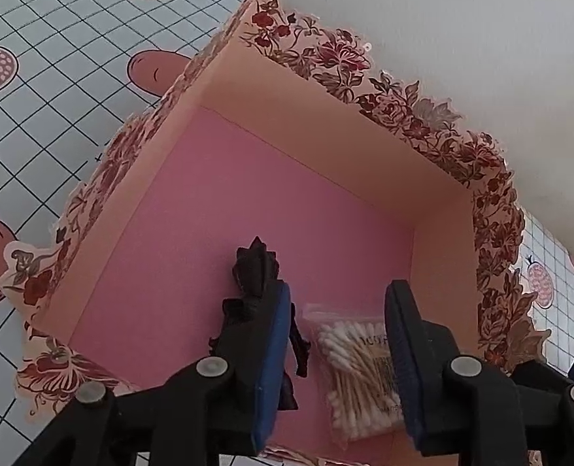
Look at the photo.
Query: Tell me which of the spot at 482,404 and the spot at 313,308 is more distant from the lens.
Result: In terms of distance to the camera, between the spot at 482,404 and the spot at 313,308 the larger belongs to the spot at 313,308.
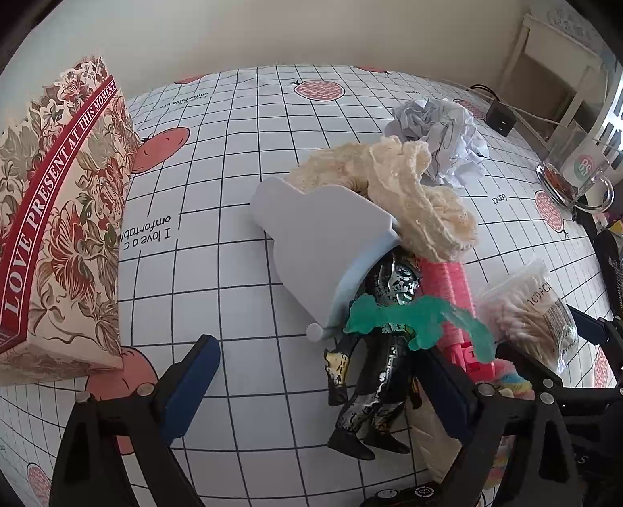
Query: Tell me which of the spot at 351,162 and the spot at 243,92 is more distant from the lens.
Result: In terms of distance to the camera, between the spot at 351,162 and the spot at 243,92 the larger belongs to the spot at 243,92.
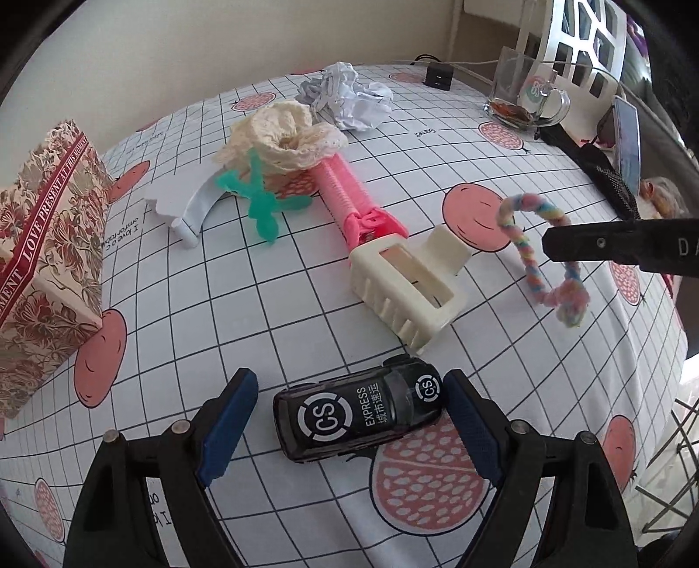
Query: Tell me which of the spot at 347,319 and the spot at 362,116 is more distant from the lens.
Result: In terms of distance to the camera, between the spot at 347,319 and the spot at 362,116 the larger belongs to the spot at 362,116.
